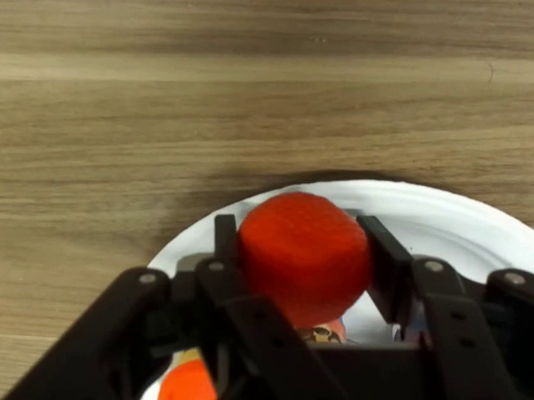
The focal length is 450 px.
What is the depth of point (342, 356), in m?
0.093
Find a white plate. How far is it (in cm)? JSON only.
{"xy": [434, 206], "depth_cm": 16.9}
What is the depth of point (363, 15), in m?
0.159
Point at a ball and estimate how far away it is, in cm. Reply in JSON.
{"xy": [304, 258], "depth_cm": 13.7}
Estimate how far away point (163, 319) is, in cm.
11.4
